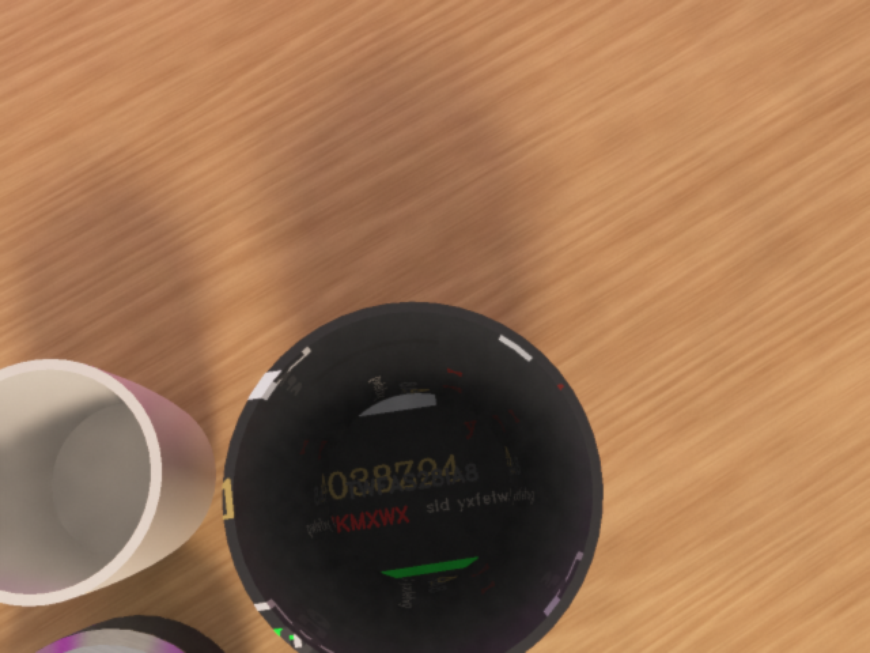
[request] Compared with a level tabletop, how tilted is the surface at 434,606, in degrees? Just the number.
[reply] 80
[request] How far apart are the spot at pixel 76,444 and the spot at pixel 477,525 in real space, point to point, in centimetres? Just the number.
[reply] 14.7
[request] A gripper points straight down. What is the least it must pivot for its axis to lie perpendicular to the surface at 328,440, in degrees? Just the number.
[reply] 78
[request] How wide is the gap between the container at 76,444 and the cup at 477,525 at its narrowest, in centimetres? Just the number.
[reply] 2.5
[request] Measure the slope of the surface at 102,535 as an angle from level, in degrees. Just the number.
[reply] 0
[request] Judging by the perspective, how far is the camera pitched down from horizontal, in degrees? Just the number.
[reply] 79
